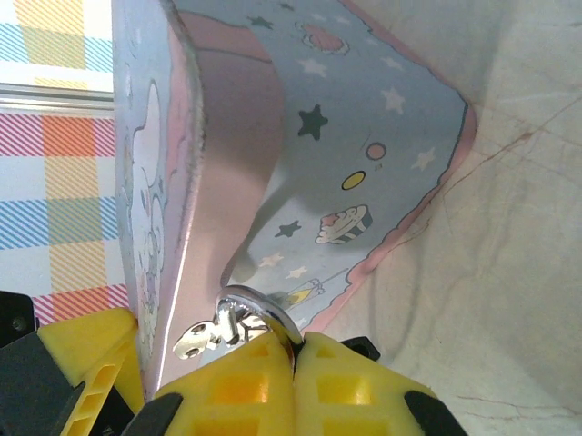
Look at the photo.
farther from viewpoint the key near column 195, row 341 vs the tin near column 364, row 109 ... The key
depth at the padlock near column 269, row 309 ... 8.7 centimetres
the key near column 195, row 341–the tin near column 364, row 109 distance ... 8.2 centimetres
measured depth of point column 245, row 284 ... 10.0 centimetres
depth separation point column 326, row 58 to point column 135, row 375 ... 13.7 centimetres
